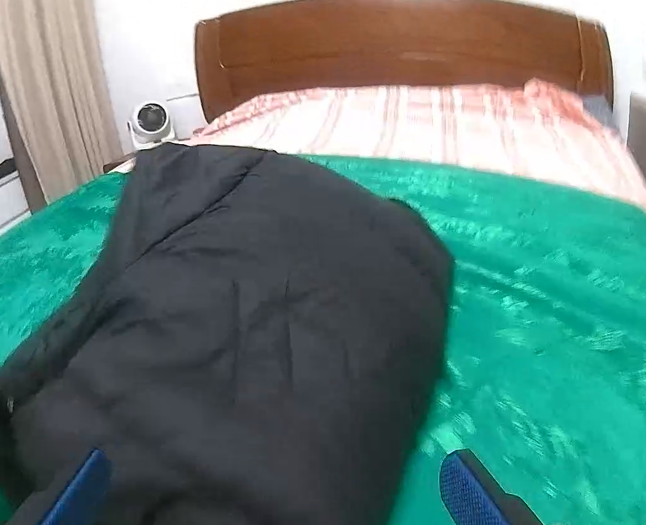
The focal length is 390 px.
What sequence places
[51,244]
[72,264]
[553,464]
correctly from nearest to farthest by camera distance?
1. [553,464]
2. [72,264]
3. [51,244]

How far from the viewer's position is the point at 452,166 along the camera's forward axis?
888 millimetres

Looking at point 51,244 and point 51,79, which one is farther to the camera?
point 51,79

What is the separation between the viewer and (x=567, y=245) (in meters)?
0.525

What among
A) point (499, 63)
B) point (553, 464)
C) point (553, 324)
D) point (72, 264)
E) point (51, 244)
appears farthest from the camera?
point (499, 63)

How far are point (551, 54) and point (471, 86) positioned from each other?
42.4 centimetres

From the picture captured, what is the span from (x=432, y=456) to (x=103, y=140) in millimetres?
2310

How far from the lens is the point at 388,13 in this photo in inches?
54.66

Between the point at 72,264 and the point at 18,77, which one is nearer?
the point at 72,264

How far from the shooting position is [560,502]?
0.180 m

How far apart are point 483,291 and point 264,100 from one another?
147.1 cm

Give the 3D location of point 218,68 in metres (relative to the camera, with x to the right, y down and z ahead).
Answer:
(-0.457, -0.947, 1.664)

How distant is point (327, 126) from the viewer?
1.217 meters

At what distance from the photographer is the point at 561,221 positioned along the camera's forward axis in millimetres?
611

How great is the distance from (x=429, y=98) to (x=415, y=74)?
234 mm

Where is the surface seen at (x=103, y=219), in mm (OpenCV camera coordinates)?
(-436, -103, 700)

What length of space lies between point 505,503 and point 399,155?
1.057 m

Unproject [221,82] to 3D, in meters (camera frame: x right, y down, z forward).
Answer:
(-0.450, -0.879, 1.692)

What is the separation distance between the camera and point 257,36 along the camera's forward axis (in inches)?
61.40

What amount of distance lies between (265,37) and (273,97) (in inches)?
12.25

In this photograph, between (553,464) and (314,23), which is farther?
(314,23)

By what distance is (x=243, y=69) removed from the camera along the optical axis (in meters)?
1.636

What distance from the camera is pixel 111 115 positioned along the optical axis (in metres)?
1.982
